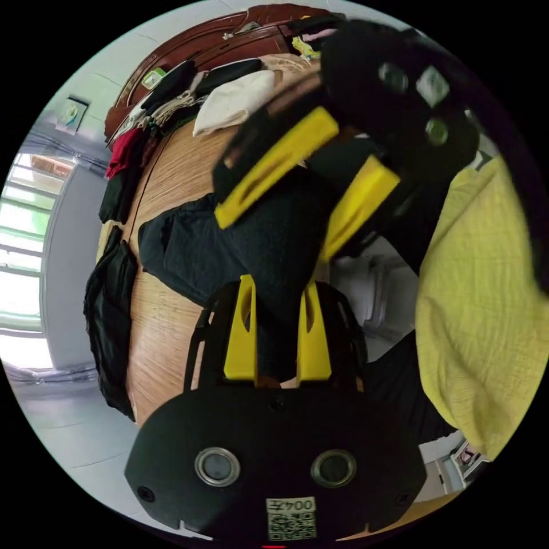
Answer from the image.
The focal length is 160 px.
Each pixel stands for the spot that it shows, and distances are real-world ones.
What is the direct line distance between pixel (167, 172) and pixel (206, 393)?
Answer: ~89.4 centimetres
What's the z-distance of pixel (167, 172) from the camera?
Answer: ~55.4 centimetres
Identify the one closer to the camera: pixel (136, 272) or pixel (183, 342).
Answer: pixel (183, 342)
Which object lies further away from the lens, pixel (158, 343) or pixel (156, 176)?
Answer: pixel (156, 176)
